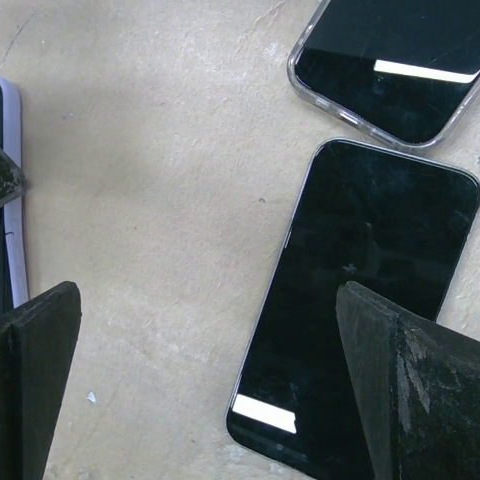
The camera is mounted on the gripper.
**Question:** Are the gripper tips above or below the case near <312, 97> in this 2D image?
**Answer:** below

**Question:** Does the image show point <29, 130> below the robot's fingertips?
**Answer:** no

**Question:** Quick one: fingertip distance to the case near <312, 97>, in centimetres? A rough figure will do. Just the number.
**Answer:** 10

